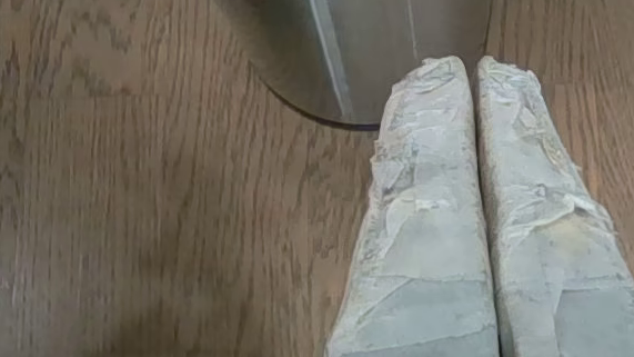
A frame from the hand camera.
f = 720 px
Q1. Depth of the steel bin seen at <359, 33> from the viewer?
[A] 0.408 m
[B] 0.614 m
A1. [A]

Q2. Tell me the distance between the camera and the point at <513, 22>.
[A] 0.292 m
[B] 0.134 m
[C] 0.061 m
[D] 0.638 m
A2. [D]

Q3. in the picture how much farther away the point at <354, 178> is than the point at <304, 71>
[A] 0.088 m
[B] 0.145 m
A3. [B]

